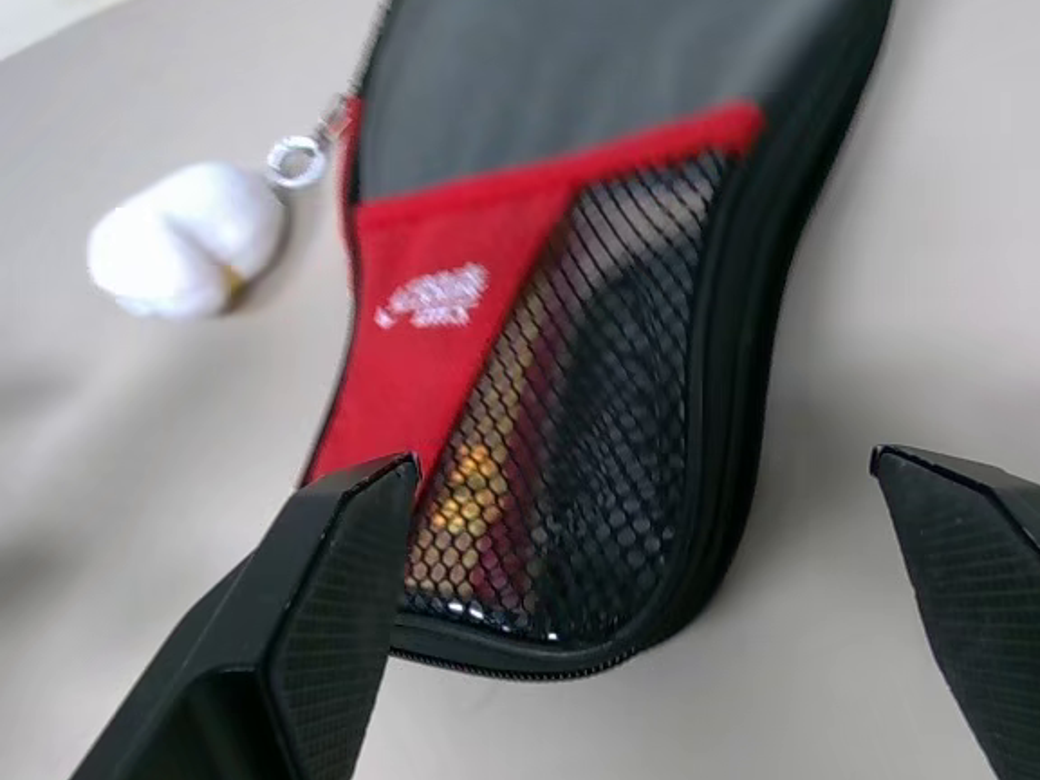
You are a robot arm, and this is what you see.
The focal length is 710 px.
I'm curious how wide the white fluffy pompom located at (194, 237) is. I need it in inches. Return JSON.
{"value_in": 2.5}
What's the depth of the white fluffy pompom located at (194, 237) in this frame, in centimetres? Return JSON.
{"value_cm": 24.3}
